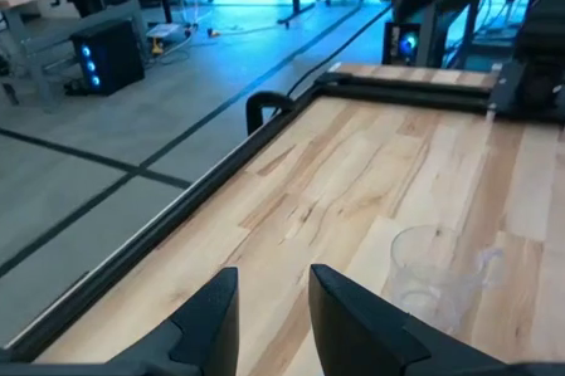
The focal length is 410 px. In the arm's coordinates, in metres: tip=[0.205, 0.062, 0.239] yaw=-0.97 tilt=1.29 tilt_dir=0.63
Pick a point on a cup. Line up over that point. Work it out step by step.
Cup: at (430, 272)
Going straight down, the gripper lands: below the image
Gap right in the image ≈ 0.177 m
Gap up in the image ≈ 0.239 m
Image right, in the arm's axes = (cos(yaw), sin(yaw)) = (cos(-0.97), sin(-0.97)) = (0.565, -0.825)
Image up, in the arm's axes = (-sin(yaw), cos(yaw)) = (0.825, 0.565)
Move = gap right × image right + gap up × image up = 0.177 × (0.565, -0.825) + 0.239 × (0.825, 0.565) = (0.297, -0.011) m
New position = tip + move = (0.205, 0.062) + (0.297, -0.011) = (0.502, 0.051) m
Distance to move = √(0.297² + (-0.011)²) = 0.297 m
Lined up to begin with (within 0.02 m)? 0.297 ≥ 0.02, so no
